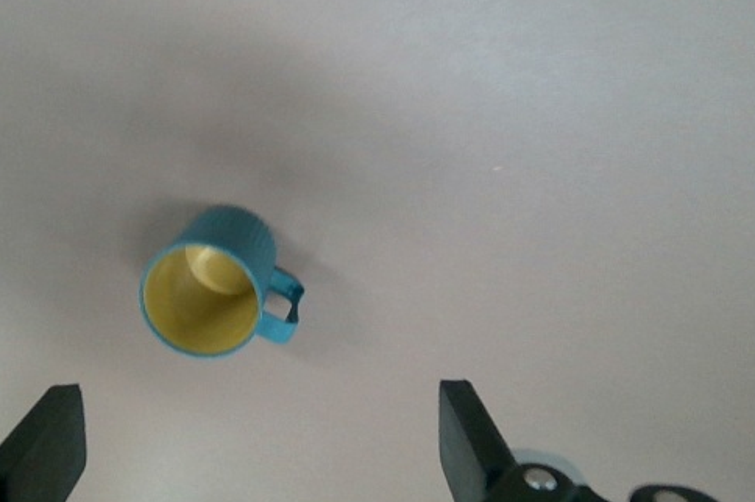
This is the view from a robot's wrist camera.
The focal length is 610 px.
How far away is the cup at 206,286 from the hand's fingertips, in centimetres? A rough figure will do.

33

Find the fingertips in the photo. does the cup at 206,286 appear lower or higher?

higher

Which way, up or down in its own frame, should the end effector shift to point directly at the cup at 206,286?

down

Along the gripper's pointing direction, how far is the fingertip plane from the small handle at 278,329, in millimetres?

232

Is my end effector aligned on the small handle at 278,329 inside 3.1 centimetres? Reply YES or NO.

NO

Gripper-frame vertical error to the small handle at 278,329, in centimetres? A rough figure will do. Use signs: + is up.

-7

